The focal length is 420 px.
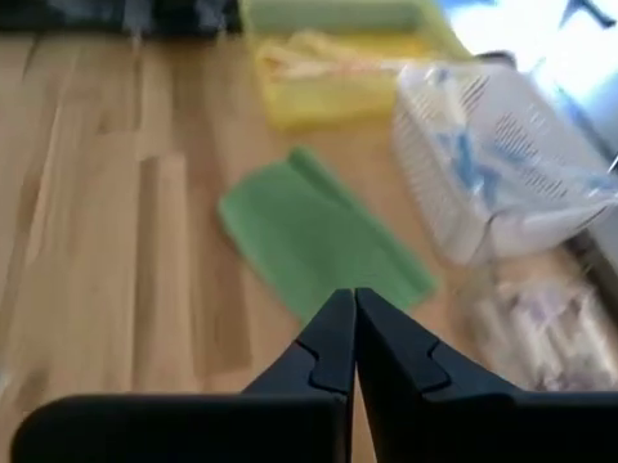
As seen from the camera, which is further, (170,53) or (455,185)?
(170,53)

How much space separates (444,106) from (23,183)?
0.404 metres

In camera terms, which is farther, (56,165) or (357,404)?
(56,165)

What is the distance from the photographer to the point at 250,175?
0.414m

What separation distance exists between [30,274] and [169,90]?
0.252 m

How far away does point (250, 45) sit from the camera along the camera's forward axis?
0.473 m

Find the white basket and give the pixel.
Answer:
(505,153)

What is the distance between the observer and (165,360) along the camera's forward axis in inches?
12.26

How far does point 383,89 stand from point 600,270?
0.284 m

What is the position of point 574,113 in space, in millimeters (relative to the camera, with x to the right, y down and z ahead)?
(1252, -555, 1917)

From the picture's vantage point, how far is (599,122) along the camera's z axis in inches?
74.58

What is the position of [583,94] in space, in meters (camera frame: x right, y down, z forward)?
(1.361, -0.679, 2.013)

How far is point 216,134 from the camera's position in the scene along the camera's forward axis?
45.0 cm

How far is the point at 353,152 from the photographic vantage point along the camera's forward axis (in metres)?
0.454

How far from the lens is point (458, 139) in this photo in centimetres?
39.4

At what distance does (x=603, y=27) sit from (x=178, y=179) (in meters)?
2.996

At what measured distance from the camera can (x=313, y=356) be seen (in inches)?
2.67

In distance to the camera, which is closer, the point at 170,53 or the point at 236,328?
the point at 236,328
